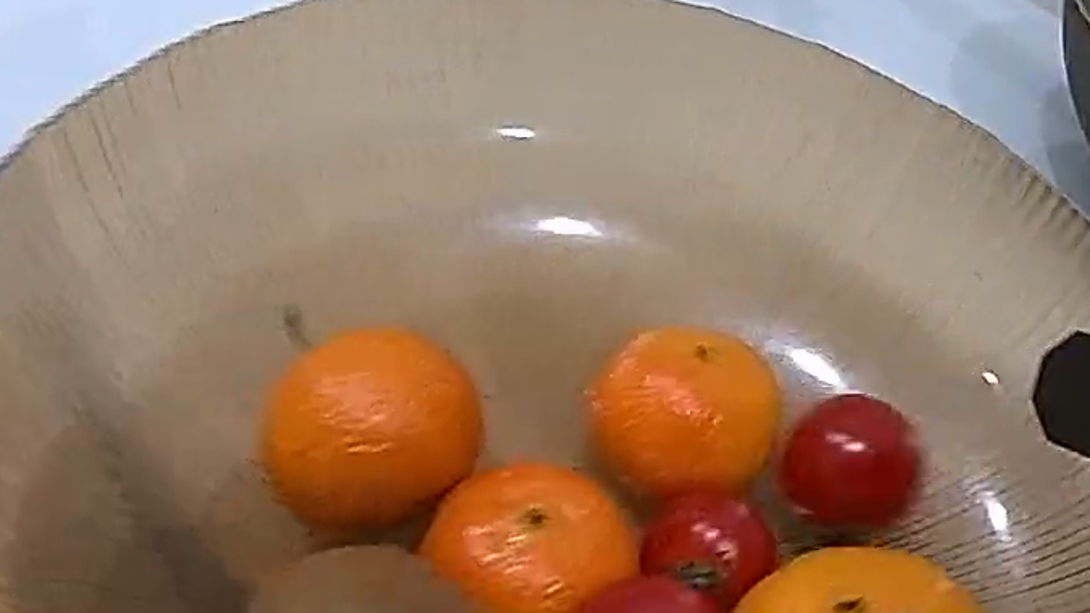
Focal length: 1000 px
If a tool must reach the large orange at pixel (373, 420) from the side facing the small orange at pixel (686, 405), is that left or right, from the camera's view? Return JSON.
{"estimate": "right"}
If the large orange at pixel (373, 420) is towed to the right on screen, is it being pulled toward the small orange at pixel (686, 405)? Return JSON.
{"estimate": "yes"}
